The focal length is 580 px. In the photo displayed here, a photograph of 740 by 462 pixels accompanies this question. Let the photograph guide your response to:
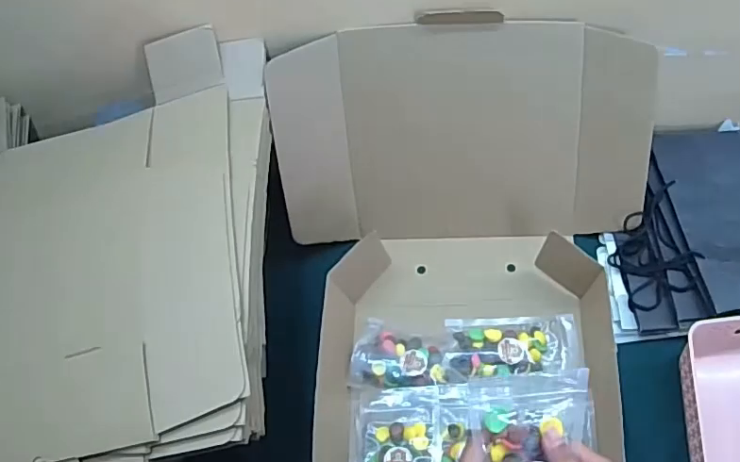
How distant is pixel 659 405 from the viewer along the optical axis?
650 mm

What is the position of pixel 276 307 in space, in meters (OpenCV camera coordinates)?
(-0.129, 0.102, 0.782)

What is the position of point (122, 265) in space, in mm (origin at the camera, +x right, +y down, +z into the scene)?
(-259, 31, 561)

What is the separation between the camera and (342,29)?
67.2 cm

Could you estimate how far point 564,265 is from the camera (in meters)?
0.73

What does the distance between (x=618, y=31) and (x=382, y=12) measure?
0.29 metres

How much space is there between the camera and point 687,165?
2.451 feet

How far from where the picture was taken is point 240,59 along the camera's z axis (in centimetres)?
68.2

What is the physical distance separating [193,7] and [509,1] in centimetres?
37.6

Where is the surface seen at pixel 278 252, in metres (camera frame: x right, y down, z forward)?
(-0.128, 0.028, 0.797)

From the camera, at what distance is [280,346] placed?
0.78 metres

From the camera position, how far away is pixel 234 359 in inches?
19.63

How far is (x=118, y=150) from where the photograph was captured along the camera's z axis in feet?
2.15

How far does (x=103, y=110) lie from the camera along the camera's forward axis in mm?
767
